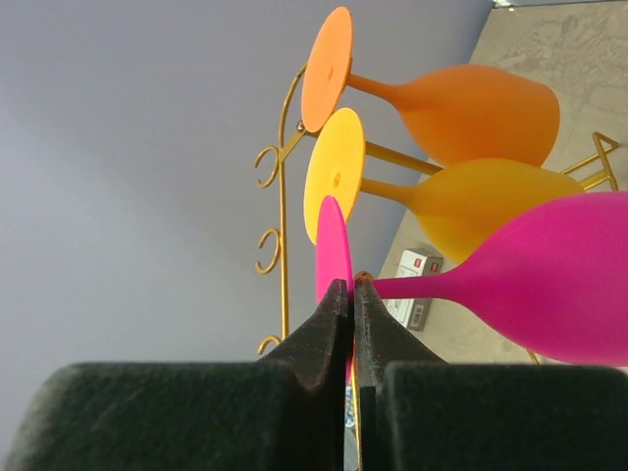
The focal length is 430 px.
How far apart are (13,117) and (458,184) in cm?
50.4

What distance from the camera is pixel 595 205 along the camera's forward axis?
0.527ft

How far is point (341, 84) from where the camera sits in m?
0.246

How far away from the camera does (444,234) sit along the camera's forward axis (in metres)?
0.251

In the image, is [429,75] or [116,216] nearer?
[429,75]

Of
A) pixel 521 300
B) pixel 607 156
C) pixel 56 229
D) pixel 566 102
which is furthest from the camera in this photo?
pixel 56 229

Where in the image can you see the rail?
(283, 196)

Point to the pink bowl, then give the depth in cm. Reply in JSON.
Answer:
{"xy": [619, 275], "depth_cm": 14.6}

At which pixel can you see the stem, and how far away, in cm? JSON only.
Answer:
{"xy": [413, 287], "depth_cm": 16.2}

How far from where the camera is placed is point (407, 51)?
0.636 m

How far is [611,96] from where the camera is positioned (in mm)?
434

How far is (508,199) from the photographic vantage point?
243 millimetres

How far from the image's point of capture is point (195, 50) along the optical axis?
544 millimetres

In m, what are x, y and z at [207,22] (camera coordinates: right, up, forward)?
(-0.128, 0.260, 0.536)

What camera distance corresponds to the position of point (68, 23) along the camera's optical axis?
49.2 cm

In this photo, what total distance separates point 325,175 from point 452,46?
533 millimetres

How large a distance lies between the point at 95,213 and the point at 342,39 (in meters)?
0.447

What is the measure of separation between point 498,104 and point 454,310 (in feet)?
1.173

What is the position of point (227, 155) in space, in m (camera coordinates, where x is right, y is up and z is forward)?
(-0.118, 0.110, 0.605)

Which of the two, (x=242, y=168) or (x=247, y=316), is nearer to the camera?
(x=242, y=168)
